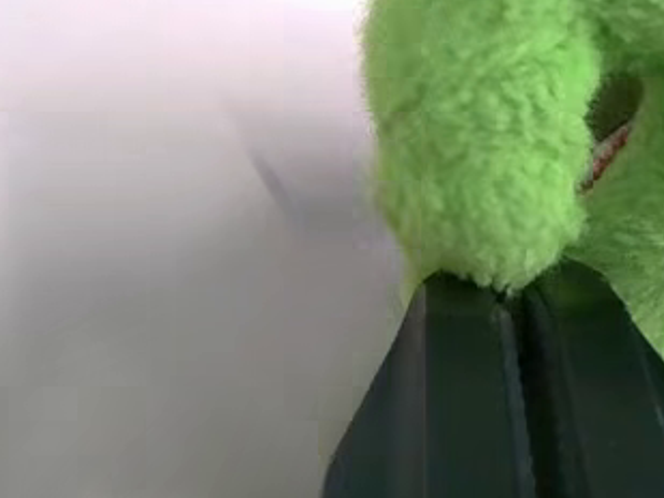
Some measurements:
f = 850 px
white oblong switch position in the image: Not in frame
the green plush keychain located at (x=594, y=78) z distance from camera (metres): 0.081
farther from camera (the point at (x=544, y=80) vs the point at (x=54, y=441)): point at (x=54, y=441)
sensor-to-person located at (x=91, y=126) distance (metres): Not found
